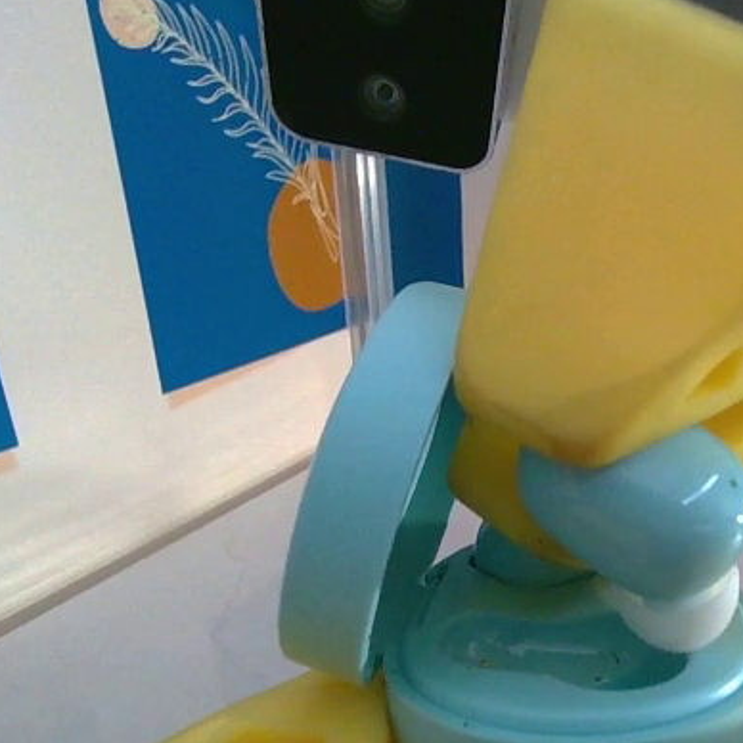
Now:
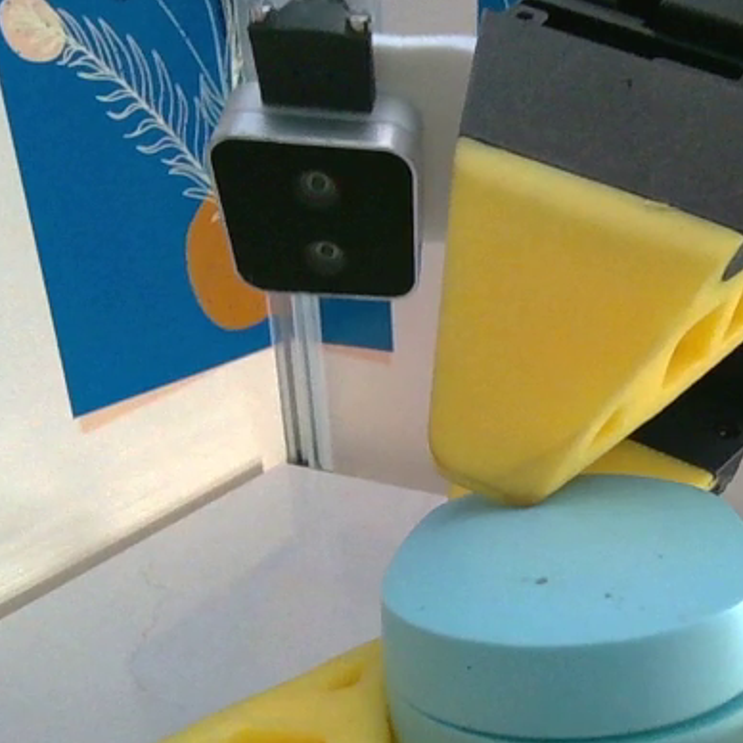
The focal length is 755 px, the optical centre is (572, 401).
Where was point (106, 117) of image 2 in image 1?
[195, 102]
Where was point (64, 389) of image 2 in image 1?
[154, 365]
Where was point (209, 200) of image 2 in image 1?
[291, 183]
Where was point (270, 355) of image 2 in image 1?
[346, 336]
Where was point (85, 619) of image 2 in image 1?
[172, 587]
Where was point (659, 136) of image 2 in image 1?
moved
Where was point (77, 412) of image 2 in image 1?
[166, 388]
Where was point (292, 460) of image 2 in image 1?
hidden
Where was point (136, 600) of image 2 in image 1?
[219, 571]
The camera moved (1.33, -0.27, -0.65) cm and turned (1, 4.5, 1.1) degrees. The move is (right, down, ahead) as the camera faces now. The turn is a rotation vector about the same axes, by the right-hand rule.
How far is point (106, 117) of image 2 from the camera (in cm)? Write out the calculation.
In image 1: (195, 102)
Lens distortion: small
Without the rotation = (195, 102) rotated by (-1, -4.5, -1.1) degrees = (115, 112)
Disparity in x = 115 - 106 = 9 px, too small to triangulate
Depth ≈ 63.9 cm
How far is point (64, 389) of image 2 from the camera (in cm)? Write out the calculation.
In image 1: (154, 365)
Lens distortion: small
Without the rotation = (154, 365) rotated by (-1, -4.5, -1.1) degrees = (73, 386)
Disparity in x = 73 - 64 = 9 px, too small to triangulate
Depth ≈ 63.7 cm
